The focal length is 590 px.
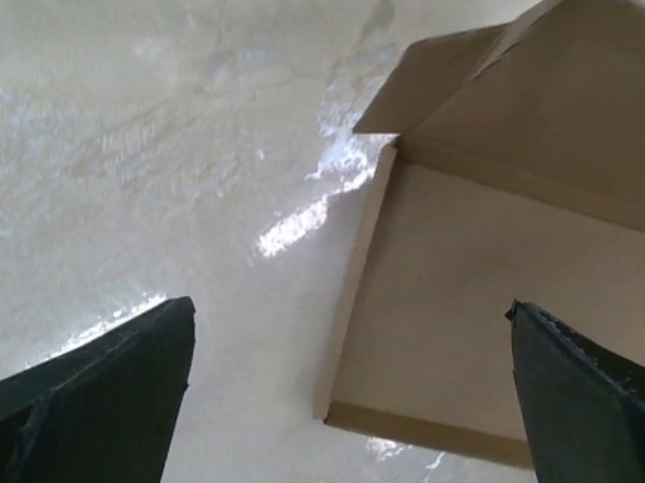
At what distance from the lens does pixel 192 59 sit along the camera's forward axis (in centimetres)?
32.4

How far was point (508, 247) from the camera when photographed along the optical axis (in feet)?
1.034

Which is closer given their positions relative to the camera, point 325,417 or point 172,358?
point 172,358

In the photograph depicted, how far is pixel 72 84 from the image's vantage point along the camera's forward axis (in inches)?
12.54

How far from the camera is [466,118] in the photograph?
21.3cm

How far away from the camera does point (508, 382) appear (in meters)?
0.312

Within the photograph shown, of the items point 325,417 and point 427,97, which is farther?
point 325,417

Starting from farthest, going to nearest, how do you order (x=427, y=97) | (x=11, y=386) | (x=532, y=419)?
(x=427, y=97) → (x=532, y=419) → (x=11, y=386)

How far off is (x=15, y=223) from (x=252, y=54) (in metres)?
0.150

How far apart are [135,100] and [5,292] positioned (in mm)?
116

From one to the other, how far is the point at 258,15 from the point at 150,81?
0.070m

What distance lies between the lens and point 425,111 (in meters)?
0.219

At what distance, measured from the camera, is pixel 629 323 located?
0.318 metres

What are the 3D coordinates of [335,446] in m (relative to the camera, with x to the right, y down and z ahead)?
(0.008, 0.105, 0.305)

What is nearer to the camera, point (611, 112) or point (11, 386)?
point (11, 386)

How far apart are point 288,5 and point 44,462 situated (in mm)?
296

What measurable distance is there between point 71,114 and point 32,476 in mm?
269

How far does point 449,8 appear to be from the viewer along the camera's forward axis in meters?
0.336

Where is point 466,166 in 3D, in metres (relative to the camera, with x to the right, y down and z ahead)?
(0.073, -0.038, 0.291)

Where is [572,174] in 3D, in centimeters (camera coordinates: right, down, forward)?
(11.0, -3.0, 24.5)

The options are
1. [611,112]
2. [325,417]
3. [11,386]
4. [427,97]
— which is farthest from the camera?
[325,417]

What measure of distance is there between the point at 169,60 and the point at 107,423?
0.847 feet

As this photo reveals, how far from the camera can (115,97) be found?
319 millimetres
